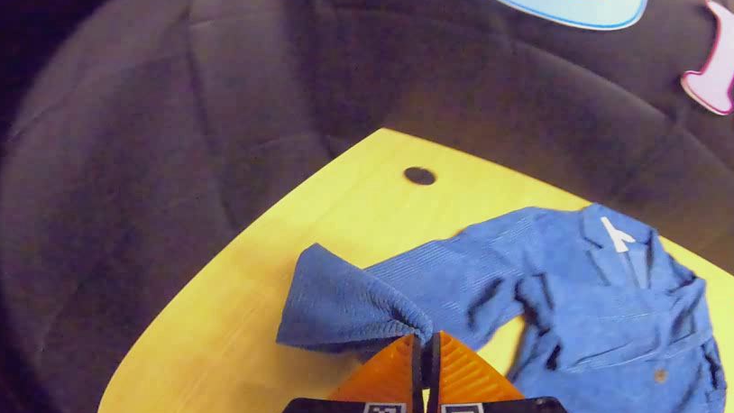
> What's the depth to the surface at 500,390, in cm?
7.2 cm
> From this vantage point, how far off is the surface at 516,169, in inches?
17.2 in
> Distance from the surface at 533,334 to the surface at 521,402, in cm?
21.1 cm
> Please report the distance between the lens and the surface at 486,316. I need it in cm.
22.8 cm
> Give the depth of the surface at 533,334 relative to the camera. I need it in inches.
8.6 in
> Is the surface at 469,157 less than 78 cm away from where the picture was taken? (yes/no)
Yes
